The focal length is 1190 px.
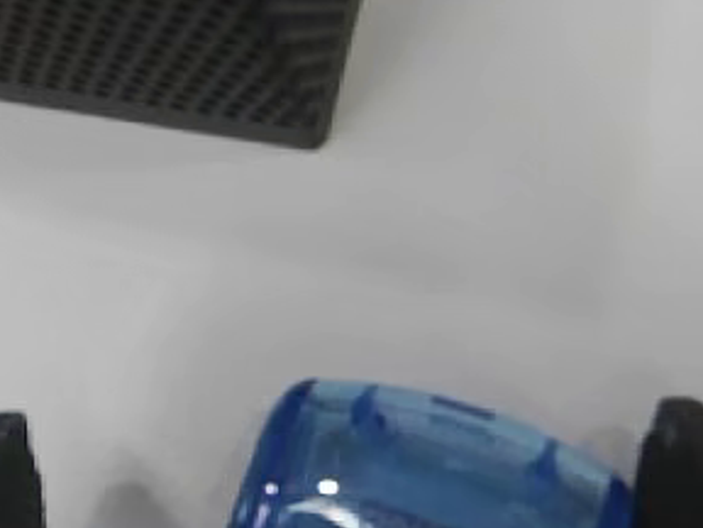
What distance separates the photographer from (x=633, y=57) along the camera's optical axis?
14.3 centimetres

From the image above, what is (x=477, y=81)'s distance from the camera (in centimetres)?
14.5

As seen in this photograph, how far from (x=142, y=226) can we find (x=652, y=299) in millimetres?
61

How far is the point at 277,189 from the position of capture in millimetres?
145

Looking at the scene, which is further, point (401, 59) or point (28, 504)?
point (401, 59)

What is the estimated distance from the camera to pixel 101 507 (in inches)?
5.37

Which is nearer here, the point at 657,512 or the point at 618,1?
the point at 657,512

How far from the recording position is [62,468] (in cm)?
13.8

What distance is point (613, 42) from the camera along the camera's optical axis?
144mm

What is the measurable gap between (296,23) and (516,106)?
0.033m

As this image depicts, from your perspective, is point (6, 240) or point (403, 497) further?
point (6, 240)

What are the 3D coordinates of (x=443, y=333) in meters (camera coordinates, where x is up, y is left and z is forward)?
(-0.008, -0.010, 0.137)

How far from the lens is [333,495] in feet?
0.386

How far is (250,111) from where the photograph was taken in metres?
0.137

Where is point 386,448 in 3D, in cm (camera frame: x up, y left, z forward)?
(-1.8, -0.3, 12.0)

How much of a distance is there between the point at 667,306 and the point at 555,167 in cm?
2.1

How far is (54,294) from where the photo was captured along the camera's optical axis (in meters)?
0.144

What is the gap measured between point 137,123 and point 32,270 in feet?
0.073

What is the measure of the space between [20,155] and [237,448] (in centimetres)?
4.7

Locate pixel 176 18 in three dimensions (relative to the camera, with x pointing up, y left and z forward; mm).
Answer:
(24, 17, 118)
